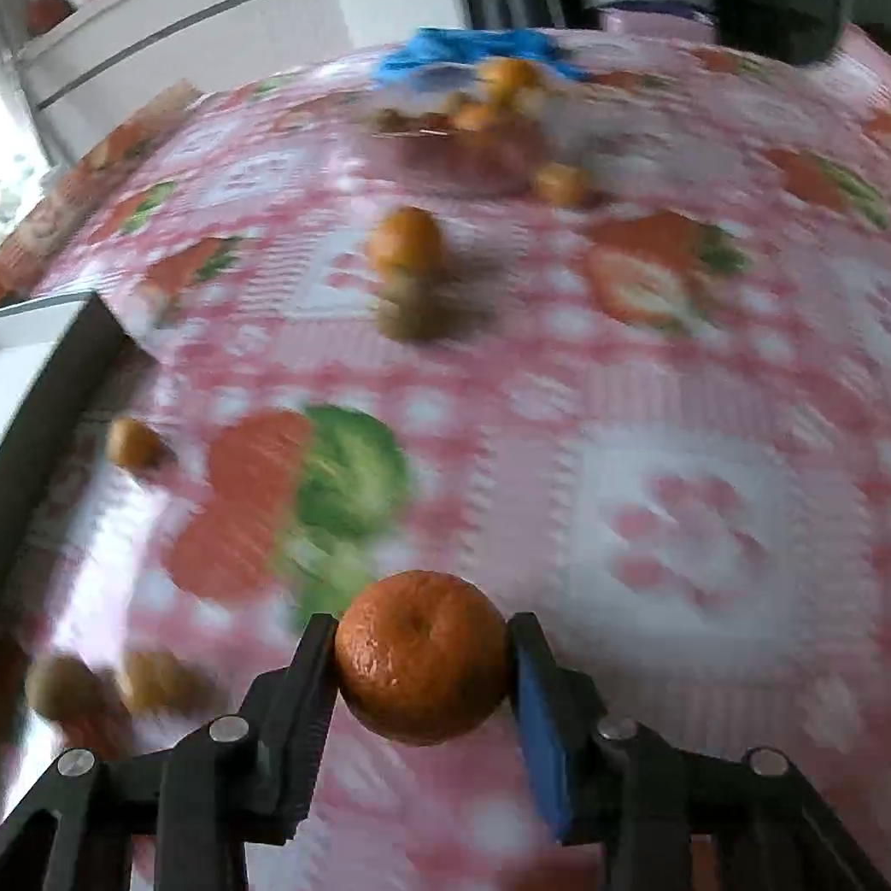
Q1. How wide must the gripper open to fit around the orange at (421, 652) in cm? Number only.
A1. 3.4

Q2. Pick the nearer of the orange at (421, 652) and the blue cloth at (430, 46).
A2. orange

Q3. Any idea how far the orange at (421, 652) is from the blue cloth at (430, 46) in cm? Number only.
A3. 44.6

